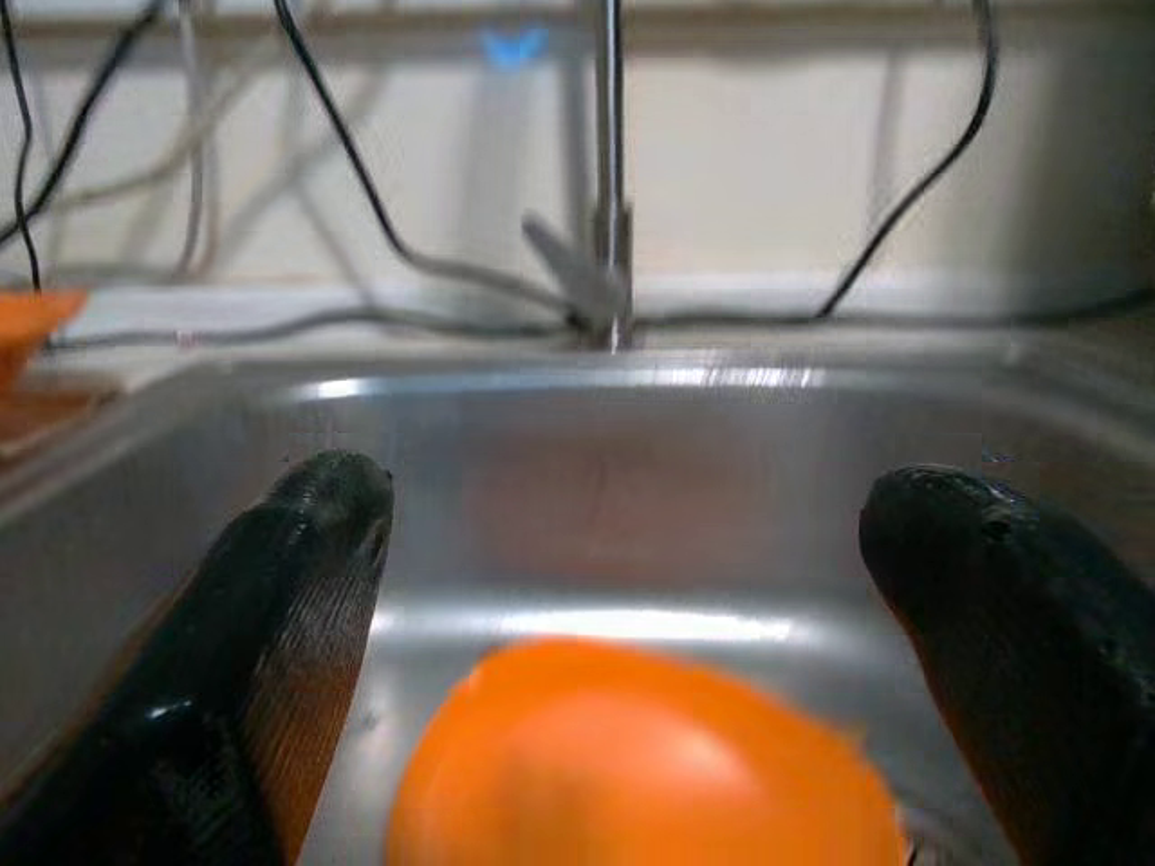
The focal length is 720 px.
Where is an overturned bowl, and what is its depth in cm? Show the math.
Position in the image: (632, 758)
Endpoints: (414, 752), (861, 752)
Size in the image = 861 − 414 = 447 px
True size ≈ 22.7 cm
Distance = focal length × true size / size in the image = 720 × 22.7 / 447 = 36.6 cm
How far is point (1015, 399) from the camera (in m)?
0.379
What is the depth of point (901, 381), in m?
0.412
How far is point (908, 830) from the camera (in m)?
0.350
